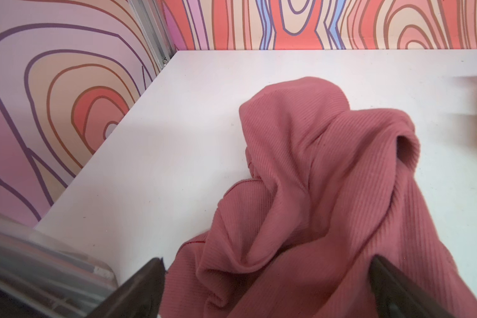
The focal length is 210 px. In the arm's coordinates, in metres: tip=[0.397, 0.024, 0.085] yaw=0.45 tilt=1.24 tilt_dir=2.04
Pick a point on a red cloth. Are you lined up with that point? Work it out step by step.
Red cloth: pixel (269, 238)
Spot straight below the gripper: (270, 307)
Offset right in the image ≈ 0.002 m
Offset up in the image ≈ 0.023 m
Image right, in the arm's axes = (cos(yaw), sin(yaw)) = (cos(0.45), sin(0.45)) = (0.900, 0.435)
Image up, in the arm's axes = (-sin(yaw), cos(yaw)) = (-0.435, 0.900)
Move = offset right × image right + offset up × image up = 0.002 × (0.900, 0.435) + 0.023 × (-0.435, 0.900) = (-0.008, 0.022) m
New position = tip + move = (0.397, 0.024) + (-0.008, 0.022) = (0.389, 0.046) m
Distance to move = √((-0.008)² + 0.022²) = 0.023 m
Lined up (within 0.02 m)? 0.023 ≥ 0.02, so no
